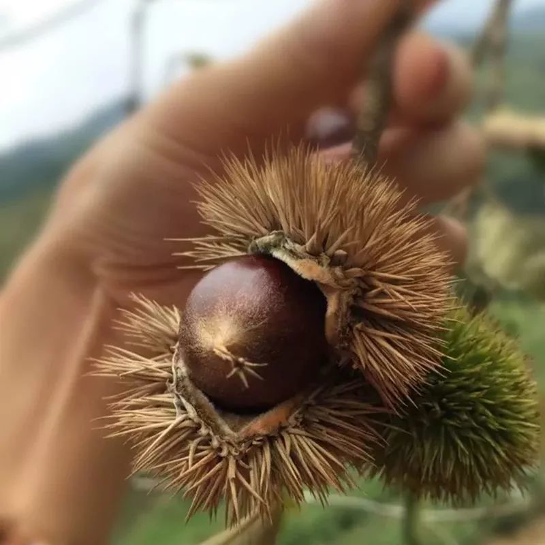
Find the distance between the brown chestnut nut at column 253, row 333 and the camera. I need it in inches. ~6.3 in.
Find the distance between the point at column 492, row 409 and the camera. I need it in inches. ~7.0 in.
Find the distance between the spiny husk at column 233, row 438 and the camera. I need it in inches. ~6.5 in.
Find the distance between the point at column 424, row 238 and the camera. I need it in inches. ~6.6 in.
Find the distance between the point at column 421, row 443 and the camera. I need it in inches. ~7.1 in.
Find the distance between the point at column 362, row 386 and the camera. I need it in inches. ~6.8 in.
